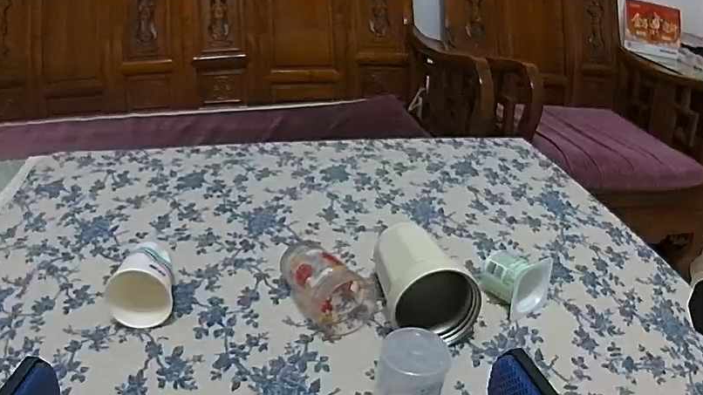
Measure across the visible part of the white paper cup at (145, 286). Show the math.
Actual size ~ 7.1 cm
Edge pixels: (105, 286), (174, 286)
Size in pixels = 174 - 105 = 69 px
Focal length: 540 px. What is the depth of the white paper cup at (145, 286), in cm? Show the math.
Distance = focal length * actual size / size in pixels = 540 * 7.1 / 69 = 55.6 cm
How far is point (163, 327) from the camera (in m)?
0.54
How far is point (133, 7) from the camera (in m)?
1.51
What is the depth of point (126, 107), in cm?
157.9
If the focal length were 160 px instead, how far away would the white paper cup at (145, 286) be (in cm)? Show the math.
Distance = focal length * actual size / size in pixels = 160 * 7.1 / 69 = 16.5 cm
